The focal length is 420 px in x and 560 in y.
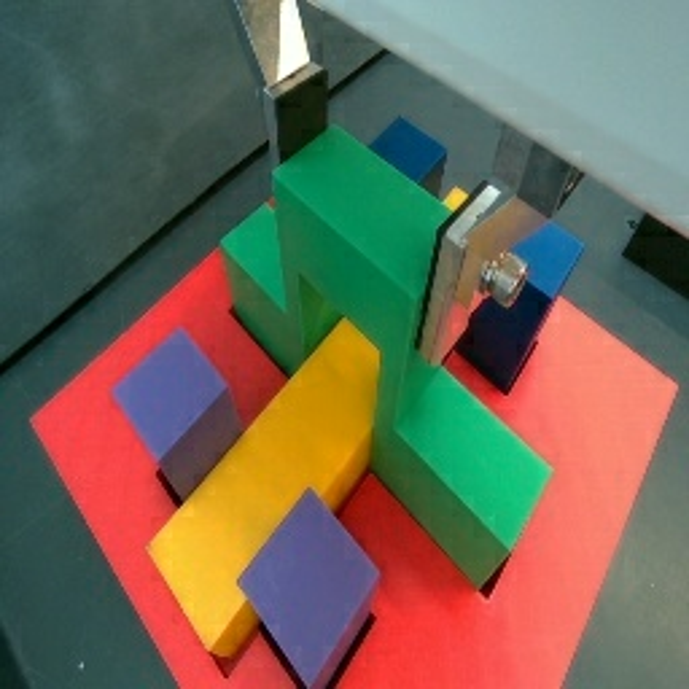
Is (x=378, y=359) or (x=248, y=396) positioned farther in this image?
(x=248, y=396)

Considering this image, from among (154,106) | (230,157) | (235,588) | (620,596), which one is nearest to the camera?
(235,588)

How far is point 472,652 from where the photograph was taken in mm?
161

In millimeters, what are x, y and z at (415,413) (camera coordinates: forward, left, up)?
(163, -31, -19)

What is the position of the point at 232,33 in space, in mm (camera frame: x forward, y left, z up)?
(347, 86, 196)

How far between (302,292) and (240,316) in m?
0.07

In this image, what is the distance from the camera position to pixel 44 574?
0.732 feet

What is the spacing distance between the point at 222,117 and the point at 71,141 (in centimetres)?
11.2

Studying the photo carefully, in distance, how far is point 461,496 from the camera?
14.8 centimetres

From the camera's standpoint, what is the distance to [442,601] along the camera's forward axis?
0.17m

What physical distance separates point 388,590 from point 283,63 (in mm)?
152

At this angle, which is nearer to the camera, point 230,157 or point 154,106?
point 154,106

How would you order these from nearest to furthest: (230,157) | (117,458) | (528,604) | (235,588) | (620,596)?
1. (235,588)
2. (528,604)
3. (117,458)
4. (620,596)
5. (230,157)

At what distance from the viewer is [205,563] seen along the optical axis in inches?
5.87

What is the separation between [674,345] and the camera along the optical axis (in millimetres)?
286

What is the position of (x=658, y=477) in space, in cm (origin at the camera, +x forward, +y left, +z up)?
(24.6, -18.9, -5.8)

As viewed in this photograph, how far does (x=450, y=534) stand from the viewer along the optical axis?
16.5 centimetres

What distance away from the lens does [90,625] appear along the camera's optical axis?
0.21m

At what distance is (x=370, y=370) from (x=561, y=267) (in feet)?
0.28

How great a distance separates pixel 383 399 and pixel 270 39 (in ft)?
0.32

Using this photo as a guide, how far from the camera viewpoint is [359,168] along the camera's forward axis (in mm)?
142

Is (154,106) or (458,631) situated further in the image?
(154,106)

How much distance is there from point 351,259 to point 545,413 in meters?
0.13
